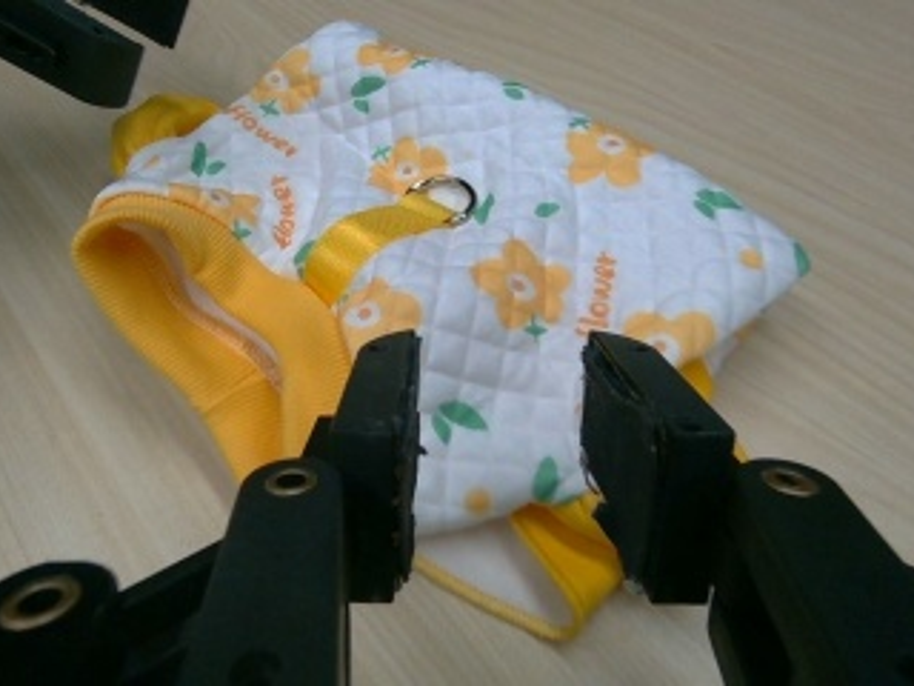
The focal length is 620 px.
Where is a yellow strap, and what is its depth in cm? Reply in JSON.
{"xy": [375, 227], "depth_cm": 18.8}
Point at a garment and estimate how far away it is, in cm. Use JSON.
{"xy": [606, 244], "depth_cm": 19.0}
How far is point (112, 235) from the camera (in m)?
0.18
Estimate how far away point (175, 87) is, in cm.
29.9
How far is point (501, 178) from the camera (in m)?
0.20
